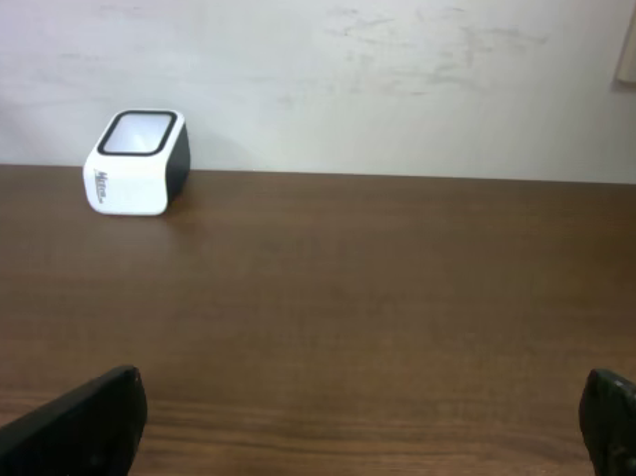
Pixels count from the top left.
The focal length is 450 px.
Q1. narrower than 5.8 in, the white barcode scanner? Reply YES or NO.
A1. YES

